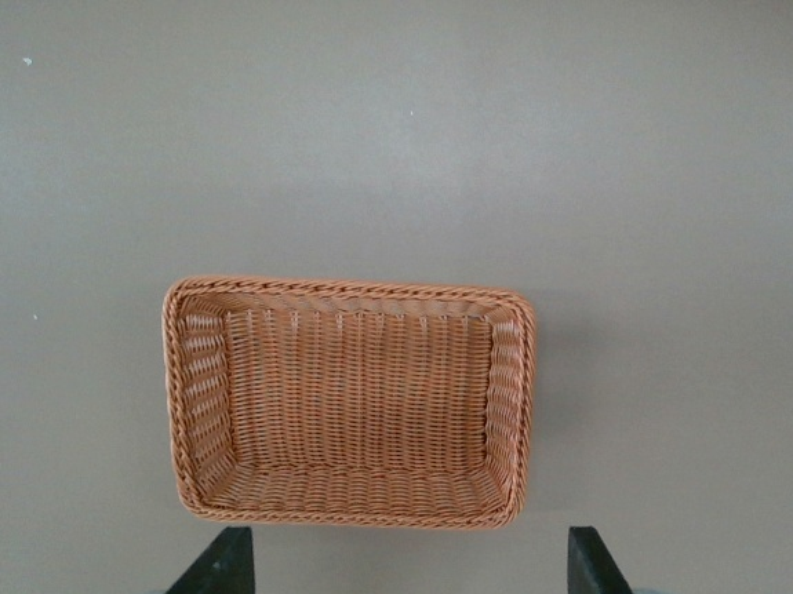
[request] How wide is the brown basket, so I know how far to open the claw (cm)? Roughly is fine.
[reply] 24
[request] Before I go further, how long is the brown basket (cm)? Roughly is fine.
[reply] 34
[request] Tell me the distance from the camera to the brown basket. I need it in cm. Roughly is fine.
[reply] 56
